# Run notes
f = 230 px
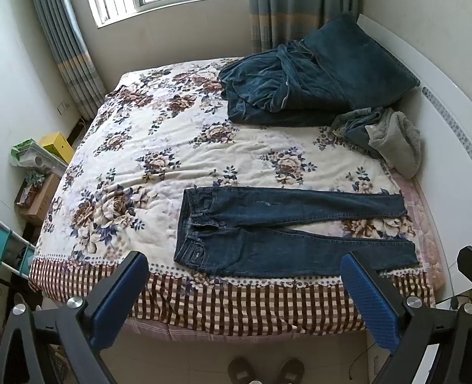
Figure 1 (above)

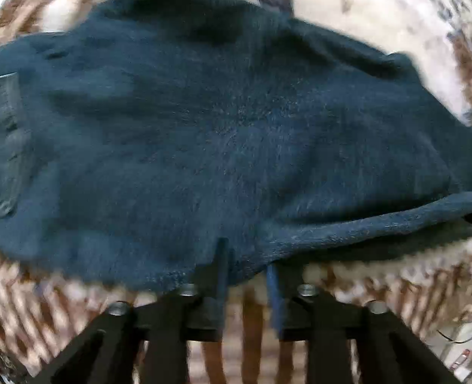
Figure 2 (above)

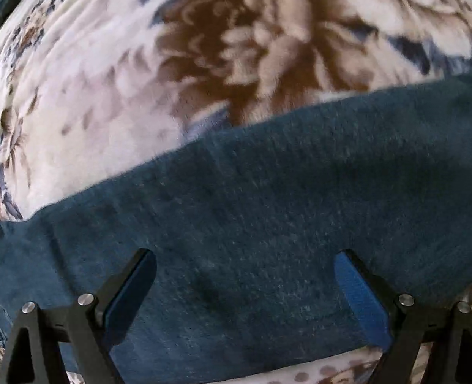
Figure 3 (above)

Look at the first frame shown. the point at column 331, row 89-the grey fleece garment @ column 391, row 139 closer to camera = grey fleece garment @ column 391, row 139
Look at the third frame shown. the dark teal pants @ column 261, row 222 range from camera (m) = 0.16
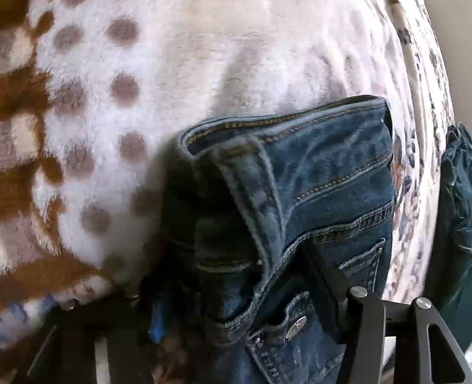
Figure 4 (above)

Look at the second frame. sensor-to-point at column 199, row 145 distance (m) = 0.12
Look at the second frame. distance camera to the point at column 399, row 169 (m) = 0.11
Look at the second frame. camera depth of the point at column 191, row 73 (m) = 0.12
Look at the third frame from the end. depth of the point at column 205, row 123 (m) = 0.12
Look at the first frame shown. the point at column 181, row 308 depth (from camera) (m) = 0.72
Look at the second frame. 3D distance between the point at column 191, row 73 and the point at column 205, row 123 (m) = 0.03
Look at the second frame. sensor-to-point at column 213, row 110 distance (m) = 0.12
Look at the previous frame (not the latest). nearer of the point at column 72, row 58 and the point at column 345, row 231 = point at column 345, row 231
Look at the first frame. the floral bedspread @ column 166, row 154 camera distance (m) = 1.15
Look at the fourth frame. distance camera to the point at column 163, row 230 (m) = 0.09
